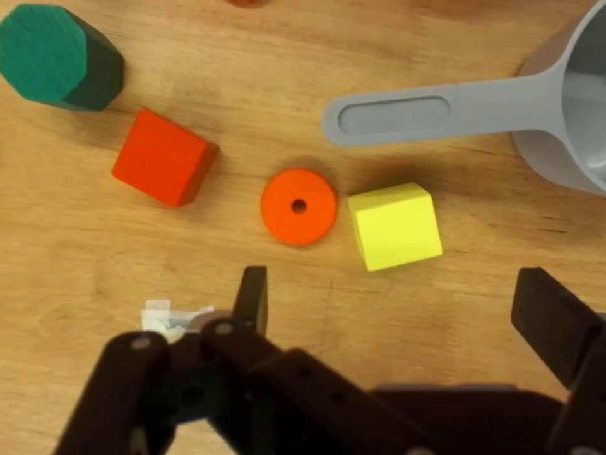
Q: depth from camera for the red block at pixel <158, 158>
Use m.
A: It's about 0.198 m away.
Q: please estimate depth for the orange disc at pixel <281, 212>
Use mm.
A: The orange disc at pixel <281, 212> sits about 220 mm away.
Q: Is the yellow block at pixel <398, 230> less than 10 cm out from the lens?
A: no
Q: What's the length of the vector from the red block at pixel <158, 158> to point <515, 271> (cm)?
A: About 18.1 cm, straight-line.
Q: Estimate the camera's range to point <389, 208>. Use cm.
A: Somewhere near 20.2 cm.
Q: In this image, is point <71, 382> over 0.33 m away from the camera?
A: no
